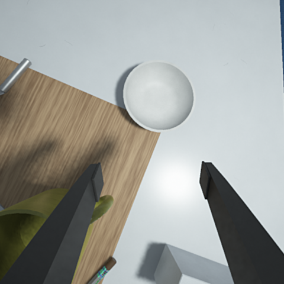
- Compute the depth of pixel column 88, row 63 in camera coordinates.
[A] 40.8 centimetres [B] 28.0 centimetres [C] 59.2 centimetres
- B
- What's the camera's distance to pixel column 155, row 165?
[A] 13.4 centimetres [B] 27.9 centimetres
- B
- How far off is pixel column 25, row 54 from the mug located at column 16, row 233?
[A] 22.3 centimetres [B] 49.6 centimetres [C] 33.3 centimetres
- A
- the mug located at column 16, row 233 or pixel column 259, row 97 nearer to camera
[A] the mug located at column 16, row 233 [B] pixel column 259, row 97
- A
